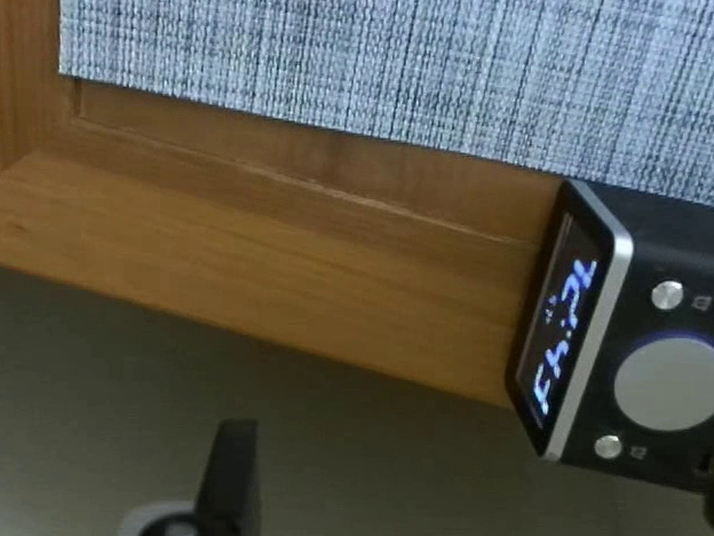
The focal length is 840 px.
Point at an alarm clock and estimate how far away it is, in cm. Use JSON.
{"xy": [668, 348], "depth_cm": 28.8}
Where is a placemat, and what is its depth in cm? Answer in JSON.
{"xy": [508, 50], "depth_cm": 31.2}
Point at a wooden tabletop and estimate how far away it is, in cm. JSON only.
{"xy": [233, 257], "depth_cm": 37.5}
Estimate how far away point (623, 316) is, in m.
0.285
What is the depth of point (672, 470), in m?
0.315
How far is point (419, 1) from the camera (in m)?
0.308
